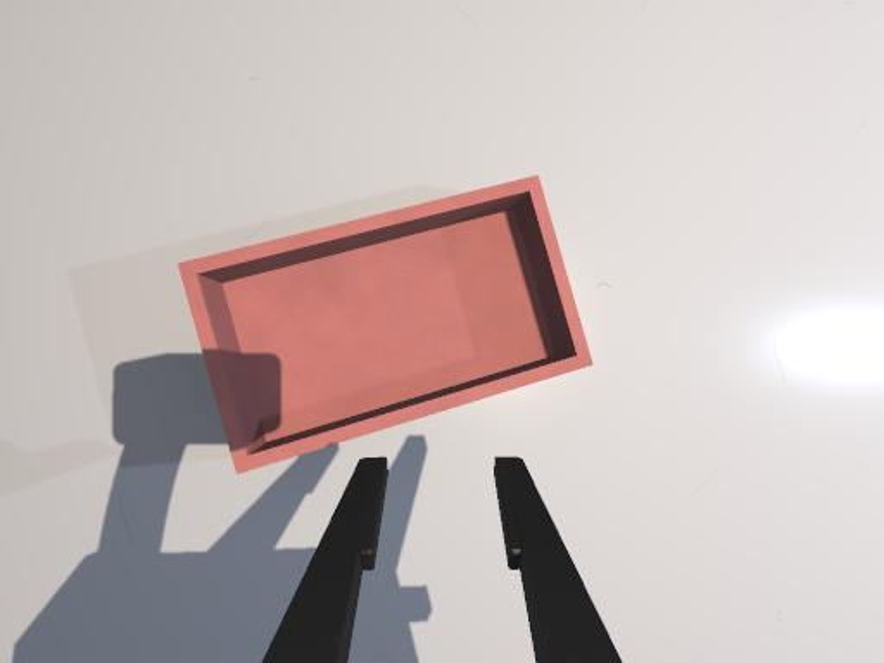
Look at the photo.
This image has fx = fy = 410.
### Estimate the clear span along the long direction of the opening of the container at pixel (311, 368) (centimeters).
11.6

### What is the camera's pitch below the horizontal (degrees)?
83

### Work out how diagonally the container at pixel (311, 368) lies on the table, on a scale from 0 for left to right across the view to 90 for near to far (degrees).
16

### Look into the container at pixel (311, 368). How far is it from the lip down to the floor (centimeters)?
1.9

